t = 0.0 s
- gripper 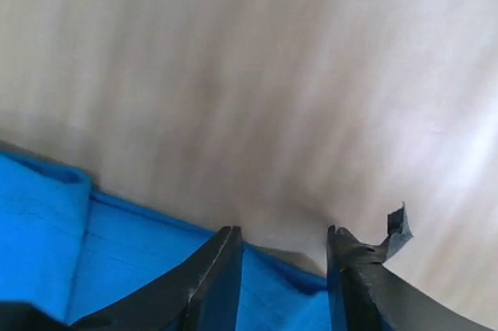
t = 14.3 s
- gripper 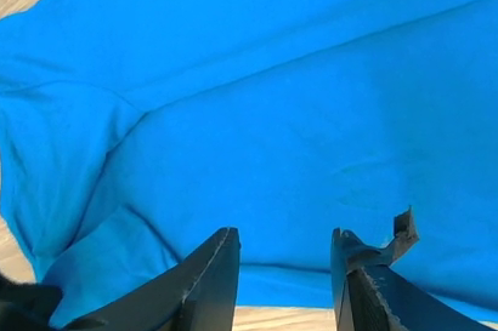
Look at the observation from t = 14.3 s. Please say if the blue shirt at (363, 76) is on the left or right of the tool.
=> Right.
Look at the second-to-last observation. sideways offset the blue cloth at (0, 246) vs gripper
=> 0.091m left.
